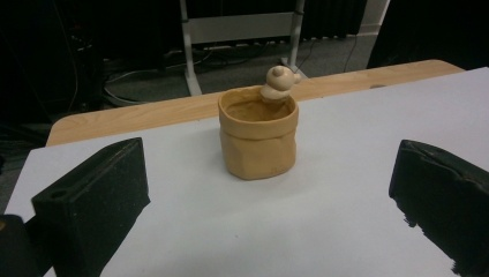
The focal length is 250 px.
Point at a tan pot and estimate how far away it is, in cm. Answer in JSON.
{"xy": [258, 139], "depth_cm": 22.9}
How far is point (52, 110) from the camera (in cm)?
118.3
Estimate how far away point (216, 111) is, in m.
0.40
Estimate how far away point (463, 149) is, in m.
0.32
